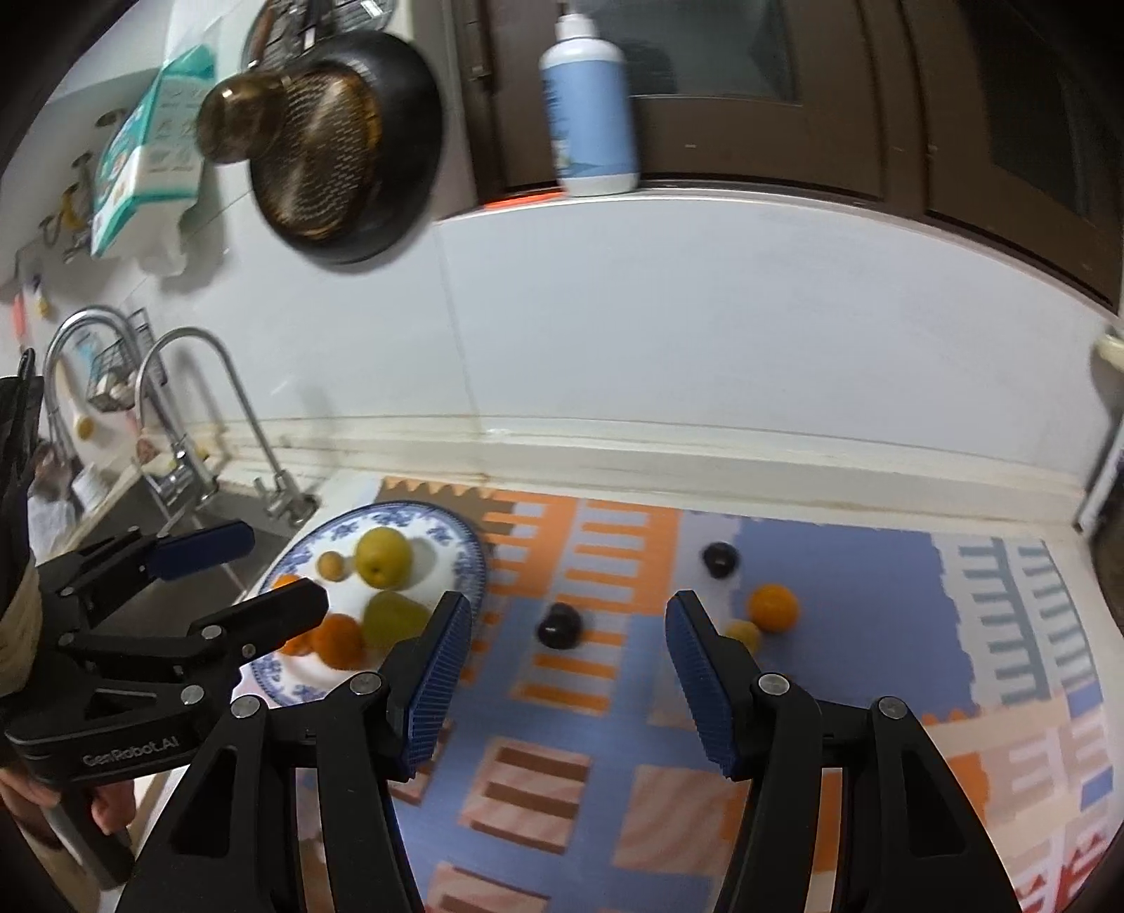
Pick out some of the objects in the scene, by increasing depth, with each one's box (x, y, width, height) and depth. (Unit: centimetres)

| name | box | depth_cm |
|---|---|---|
| small yellow fruit | [724, 619, 38, 36] | 23.2 |
| orange fruit | [748, 584, 52, 49] | 24.3 |
| small yellow fruit | [362, 591, 68, 61] | 24.4 |
| small yellow fruit | [354, 527, 59, 62] | 29.7 |
| blue and white plate | [251, 501, 236, 204] | 33.3 |
| silver faucet | [135, 327, 183, 199] | 40.9 |

